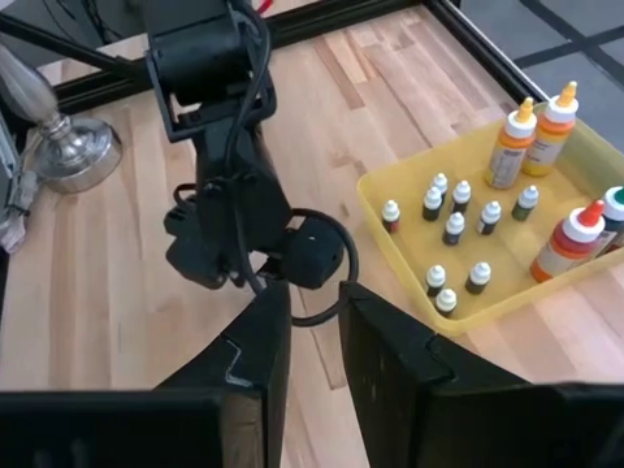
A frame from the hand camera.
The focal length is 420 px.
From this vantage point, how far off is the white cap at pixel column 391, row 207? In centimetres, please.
That's 46.4 cm.
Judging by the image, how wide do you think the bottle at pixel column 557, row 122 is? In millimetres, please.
My estimate is 36 mm.
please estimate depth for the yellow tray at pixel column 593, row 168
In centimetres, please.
About 46.3 cm.
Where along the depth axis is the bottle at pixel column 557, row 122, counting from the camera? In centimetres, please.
It's about 44.0 cm away.
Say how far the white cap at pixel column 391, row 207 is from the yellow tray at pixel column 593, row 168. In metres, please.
Best guess: 0.229 m.
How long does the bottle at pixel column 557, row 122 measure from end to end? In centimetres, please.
It measures roughly 10.9 cm.
